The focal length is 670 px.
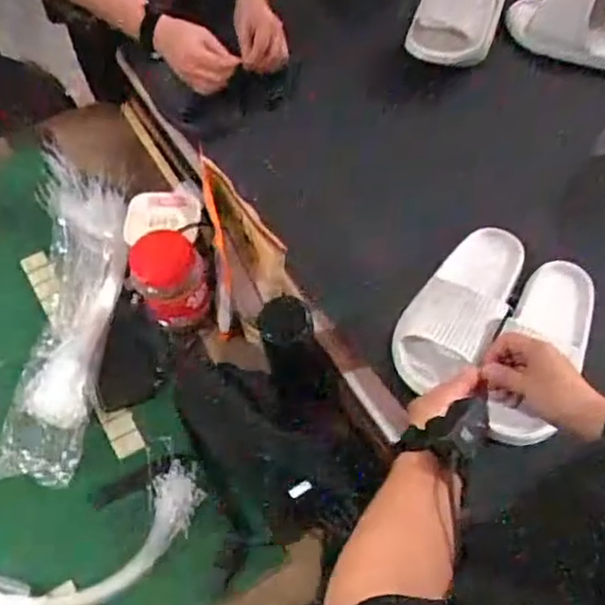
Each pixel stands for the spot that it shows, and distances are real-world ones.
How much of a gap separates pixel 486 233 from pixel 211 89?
492mm

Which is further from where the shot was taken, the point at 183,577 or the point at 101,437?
the point at 101,437

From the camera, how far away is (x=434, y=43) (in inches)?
42.62

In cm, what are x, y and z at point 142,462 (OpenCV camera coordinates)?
(-20.7, 20.8, 86.1)

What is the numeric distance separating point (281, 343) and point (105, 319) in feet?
1.02

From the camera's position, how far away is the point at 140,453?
86.8cm

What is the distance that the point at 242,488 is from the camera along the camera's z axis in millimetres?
820

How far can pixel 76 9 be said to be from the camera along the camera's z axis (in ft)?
3.70

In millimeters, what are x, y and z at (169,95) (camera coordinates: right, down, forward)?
(-217, -337, 1138)

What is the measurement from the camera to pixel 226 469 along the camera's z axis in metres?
0.83

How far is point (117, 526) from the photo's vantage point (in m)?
0.82

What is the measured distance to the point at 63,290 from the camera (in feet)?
3.38

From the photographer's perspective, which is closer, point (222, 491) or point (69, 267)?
point (222, 491)

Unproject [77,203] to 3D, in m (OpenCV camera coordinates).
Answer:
(-0.360, -0.157, 1.104)

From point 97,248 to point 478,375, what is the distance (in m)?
0.61

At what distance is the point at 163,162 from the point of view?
1.16 metres

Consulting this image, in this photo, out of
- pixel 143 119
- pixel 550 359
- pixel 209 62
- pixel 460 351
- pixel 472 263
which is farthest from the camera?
pixel 143 119

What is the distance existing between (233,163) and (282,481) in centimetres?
64.9

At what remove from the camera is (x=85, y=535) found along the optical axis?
2.685 feet

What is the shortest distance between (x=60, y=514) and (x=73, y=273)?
1.224 feet

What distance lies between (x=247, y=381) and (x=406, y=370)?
0.20 meters

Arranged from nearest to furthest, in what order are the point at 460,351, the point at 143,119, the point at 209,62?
the point at 460,351 < the point at 209,62 < the point at 143,119

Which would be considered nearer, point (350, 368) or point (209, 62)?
point (350, 368)
